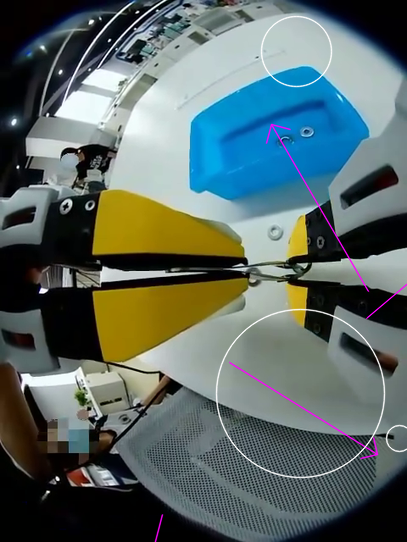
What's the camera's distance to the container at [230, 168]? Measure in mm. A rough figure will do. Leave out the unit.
133
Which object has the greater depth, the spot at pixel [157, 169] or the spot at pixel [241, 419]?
spot at pixel [157, 169]
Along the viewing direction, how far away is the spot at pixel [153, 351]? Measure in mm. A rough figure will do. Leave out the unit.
303
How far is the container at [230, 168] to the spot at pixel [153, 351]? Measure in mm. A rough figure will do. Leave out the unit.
318
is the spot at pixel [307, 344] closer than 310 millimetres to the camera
yep
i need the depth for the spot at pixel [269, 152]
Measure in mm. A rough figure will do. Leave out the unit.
157
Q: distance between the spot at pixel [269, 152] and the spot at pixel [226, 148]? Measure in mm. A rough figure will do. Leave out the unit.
64
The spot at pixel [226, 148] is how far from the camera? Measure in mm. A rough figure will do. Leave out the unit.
195
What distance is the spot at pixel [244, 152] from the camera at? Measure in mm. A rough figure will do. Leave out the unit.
178
